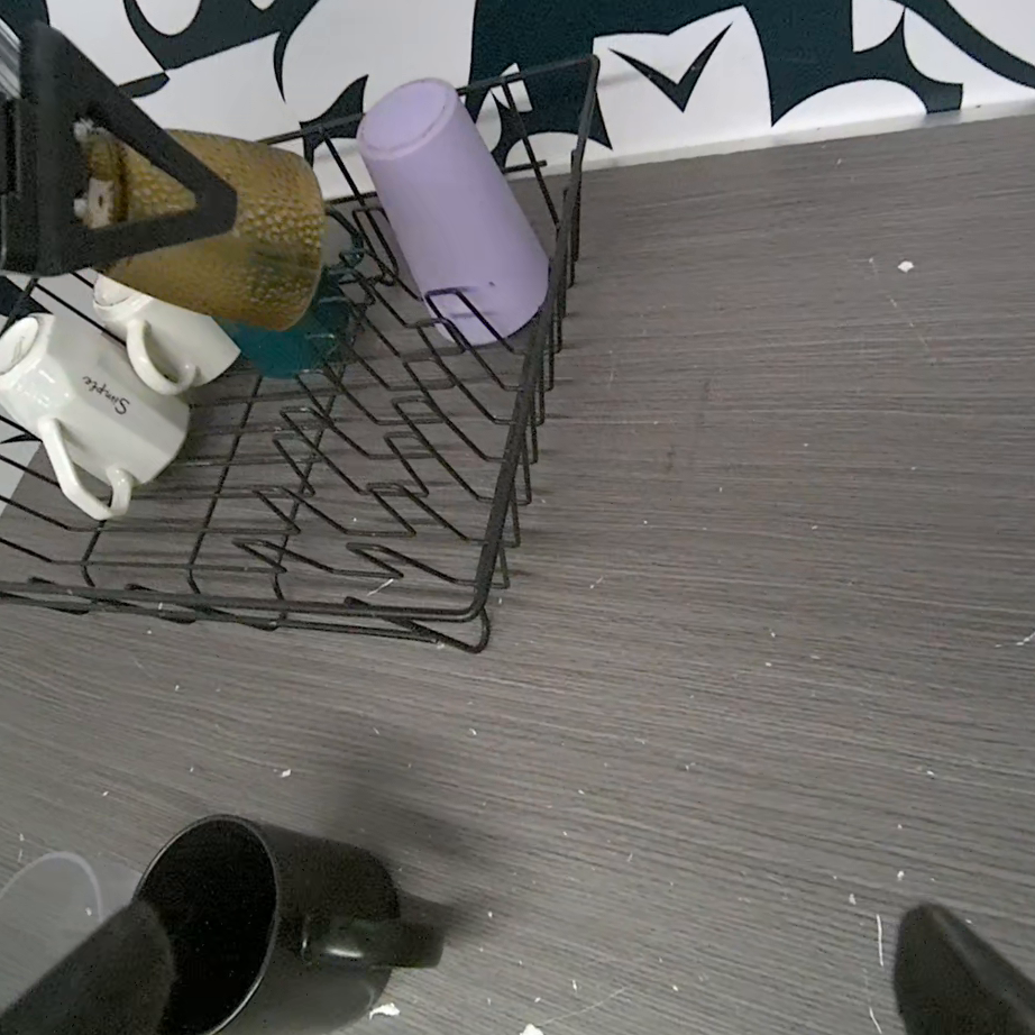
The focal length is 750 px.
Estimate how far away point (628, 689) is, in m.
0.39
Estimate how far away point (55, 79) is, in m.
0.23
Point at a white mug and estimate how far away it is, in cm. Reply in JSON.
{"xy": [61, 378], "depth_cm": 48.7}
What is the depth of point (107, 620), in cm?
55.4
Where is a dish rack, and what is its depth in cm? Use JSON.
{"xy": [338, 500], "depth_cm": 52.0}
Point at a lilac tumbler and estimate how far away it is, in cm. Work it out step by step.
Location: (465, 238)
Opposite edges: (396, 242), (507, 183)
Apparent span = sqrt((507 - 396)^2 + (242 - 183)^2) = 126 px
True span ≈ 7.1 cm
Distance from the camera = focal length * true span / apparent span = 750 * 7.1 / 126 = 42.3 cm
